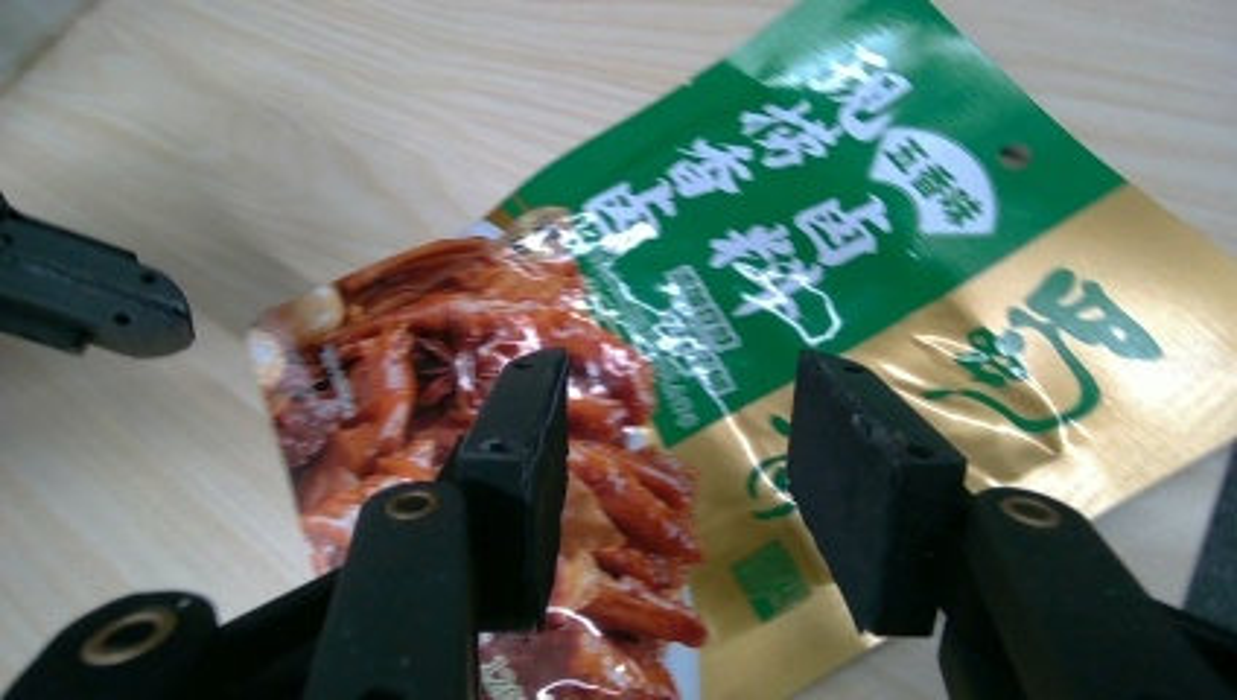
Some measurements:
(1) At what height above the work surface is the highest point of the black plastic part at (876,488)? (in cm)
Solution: about 6.7 cm
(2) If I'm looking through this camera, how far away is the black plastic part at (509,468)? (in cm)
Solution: about 8.7 cm
